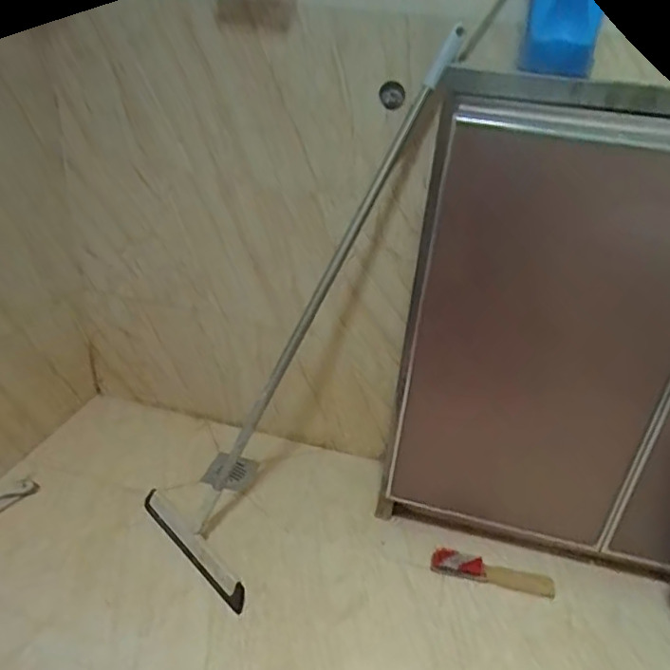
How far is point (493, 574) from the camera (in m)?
1.010
